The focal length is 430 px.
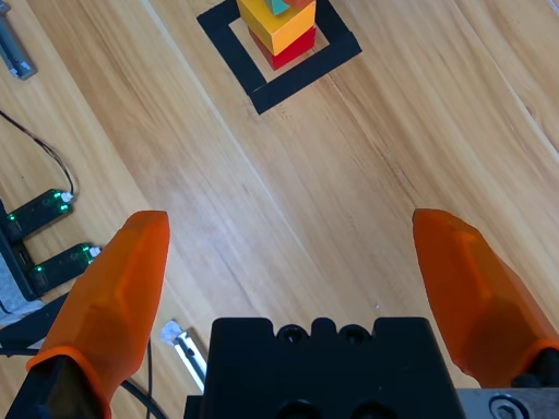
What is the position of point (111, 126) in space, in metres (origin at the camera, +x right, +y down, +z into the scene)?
(-0.144, -0.072, 0.363)

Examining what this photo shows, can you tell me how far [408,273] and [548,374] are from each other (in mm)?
271

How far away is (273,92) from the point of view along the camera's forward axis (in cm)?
35.9

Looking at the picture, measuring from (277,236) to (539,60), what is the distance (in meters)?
0.262

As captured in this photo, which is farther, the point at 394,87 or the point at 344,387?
the point at 394,87

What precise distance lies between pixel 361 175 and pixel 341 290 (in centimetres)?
9.7

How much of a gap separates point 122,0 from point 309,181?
0.744 feet

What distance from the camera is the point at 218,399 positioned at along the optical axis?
6.9 cm

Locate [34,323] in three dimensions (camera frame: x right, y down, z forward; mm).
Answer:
(-207, 96, 357)

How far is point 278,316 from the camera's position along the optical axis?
0.355 metres

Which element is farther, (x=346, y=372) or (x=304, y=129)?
(x=304, y=129)

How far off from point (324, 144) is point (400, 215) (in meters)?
0.085

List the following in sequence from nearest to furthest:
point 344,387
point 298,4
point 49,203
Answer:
point 344,387
point 298,4
point 49,203

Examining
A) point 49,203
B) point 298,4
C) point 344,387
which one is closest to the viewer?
point 344,387

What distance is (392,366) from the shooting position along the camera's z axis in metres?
0.074

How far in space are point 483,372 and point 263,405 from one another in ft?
0.213

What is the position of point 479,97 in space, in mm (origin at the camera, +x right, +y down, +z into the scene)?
(166, -93, 353)

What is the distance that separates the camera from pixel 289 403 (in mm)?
68

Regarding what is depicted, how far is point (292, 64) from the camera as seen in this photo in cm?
35.9

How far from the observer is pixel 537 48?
352 mm

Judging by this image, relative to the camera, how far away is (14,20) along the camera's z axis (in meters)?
0.368

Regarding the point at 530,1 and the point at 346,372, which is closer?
the point at 346,372

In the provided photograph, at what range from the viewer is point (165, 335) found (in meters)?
0.356
